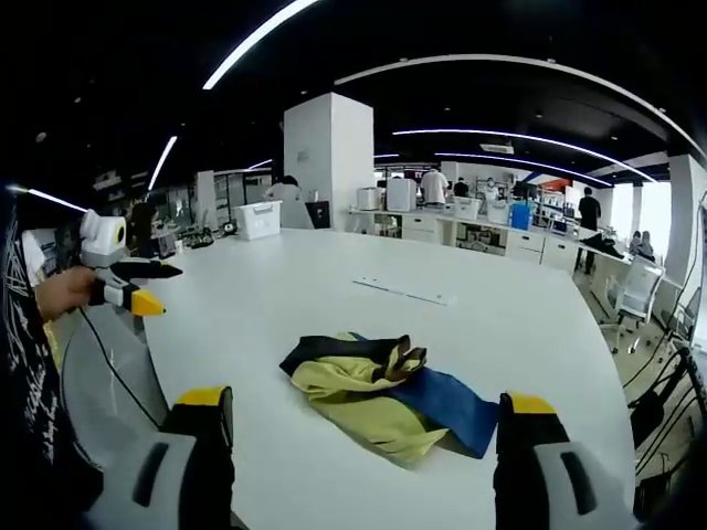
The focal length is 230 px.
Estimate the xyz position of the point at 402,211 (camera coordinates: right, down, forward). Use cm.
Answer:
(45.4, -83.9, 253.4)

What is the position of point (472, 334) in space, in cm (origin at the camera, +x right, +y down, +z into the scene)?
(22.1, 9.9, 42.6)

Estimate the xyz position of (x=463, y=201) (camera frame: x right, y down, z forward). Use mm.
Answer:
(1033, -859, 2127)

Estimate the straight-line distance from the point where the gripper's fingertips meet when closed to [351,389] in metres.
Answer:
0.16

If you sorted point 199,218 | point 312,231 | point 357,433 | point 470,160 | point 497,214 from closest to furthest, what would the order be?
1. point 357,433
2. point 312,231
3. point 497,214
4. point 199,218
5. point 470,160

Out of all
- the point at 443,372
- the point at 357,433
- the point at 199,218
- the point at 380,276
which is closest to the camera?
the point at 357,433

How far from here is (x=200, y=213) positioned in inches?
183.38

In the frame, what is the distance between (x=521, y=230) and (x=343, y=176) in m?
2.33

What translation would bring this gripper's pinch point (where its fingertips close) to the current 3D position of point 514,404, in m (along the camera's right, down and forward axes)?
(0.056, -0.002, -0.050)

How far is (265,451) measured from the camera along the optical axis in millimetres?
206

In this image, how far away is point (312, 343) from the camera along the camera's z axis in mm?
352

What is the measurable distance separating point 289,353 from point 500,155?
23.378ft

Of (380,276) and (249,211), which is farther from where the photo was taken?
(249,211)

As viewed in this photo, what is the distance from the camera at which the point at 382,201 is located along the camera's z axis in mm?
2794

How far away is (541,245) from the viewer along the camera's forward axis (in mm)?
1747

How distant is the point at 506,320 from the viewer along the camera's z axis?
46.0cm

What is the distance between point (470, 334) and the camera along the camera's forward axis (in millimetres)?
426

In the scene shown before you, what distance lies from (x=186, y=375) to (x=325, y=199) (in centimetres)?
296.1

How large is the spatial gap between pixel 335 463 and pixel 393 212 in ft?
8.60

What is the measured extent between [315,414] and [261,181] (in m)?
7.05

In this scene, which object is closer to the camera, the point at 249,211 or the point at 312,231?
the point at 249,211

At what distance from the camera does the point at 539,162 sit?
4382mm

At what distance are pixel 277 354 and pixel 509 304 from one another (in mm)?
568

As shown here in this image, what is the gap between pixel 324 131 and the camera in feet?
8.56

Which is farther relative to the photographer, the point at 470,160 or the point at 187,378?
the point at 470,160

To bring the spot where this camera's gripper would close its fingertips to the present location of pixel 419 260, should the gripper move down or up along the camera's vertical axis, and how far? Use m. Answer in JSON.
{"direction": "up", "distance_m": 0.152}

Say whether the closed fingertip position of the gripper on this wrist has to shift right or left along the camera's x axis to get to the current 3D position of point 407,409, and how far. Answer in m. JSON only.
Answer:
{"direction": "right", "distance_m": 0.040}
